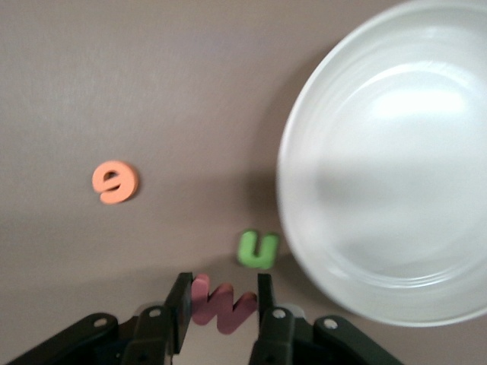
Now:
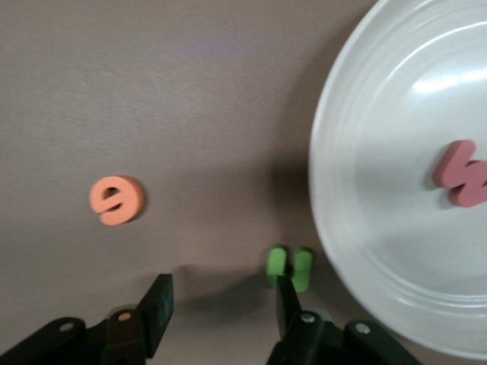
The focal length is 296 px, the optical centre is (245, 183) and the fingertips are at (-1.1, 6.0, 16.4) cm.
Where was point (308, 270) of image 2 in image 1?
[273, 251]
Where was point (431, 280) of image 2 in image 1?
[373, 266]
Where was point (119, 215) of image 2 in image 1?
[116, 195]
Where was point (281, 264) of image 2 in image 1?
[251, 246]
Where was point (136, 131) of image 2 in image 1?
[136, 124]
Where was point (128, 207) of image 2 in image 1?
[125, 189]
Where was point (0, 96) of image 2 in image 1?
[16, 83]
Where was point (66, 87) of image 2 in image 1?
[77, 80]
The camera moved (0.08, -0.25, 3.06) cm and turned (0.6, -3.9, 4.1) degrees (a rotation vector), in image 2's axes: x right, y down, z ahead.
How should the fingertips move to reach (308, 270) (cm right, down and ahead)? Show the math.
Same point in image 1: (273, 251)
Lens distortion: small
With the camera's turn undone = (273, 251) rotated by (-0.6, 3.9, -4.1) degrees = (299, 252)
Parallax in y = 252 − 270 = -18 px
Pixels from centre = 252 − 183 = 69 px
Depth = (focal length × move down − pixels from centre × move ahead) ÷ parallax = (296 × (-0.25) − 69 × 3.06) ÷ (-18) = (-74 − 211.14) ÷ (-18) = -285.14 ÷ (-18) = 15.8 cm
Right of the camera = (x − centre x) × depth ÷ focal length = (308 − 245) × 15.8 ÷ 296 = 3.4 cm
Down from the camera = (y − centre y) × depth ÷ focal length = (270 − 183) × 15.8 ÷ 296 = 4.6 cm
From the fingertips = (right, down, depth) − fingertips = (3.4, 4.6, 15.8) − (-1.1, 6.0, 16.4) = (4.5, -1.4, -0.6) cm
Between the fingers? maybe
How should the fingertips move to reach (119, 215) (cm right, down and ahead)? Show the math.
Same point in image 1: (116, 195)
Lens distortion: small
With the camera's turn undone = (116, 195) rotated by (-0.6, 3.9, -4.1) degrees = (140, 206)
Parallax in x = 140 − 119 = 21 px
Pixels from centre = 140 − 245 = -105 px
Depth = (focal length × move right − pixels from centre × move ahead) ÷ parallax = (296 × 0.08 − (-105) × 3.06) ÷ 21 = (23.68 − (-321.3)) ÷ 21 = 344.98 ÷ 21 = 16.4 cm
Right of the camera = (x − centre x) × depth ÷ focal length = (119 − 245) × 16.4 ÷ 296 = -7.0 cm
Down from the camera = (y − centre y) × depth ÷ focal length = (215 − 183) × 16.4 ÷ 296 = 1.8 cm
From the fingertips = (right, down, depth) − fingertips = (-7.0, 1.8, 16.4) − (-1.1, 6.0, 16.4) = (-5.9, -4.2, 0.0) cm
Between the fingers? no
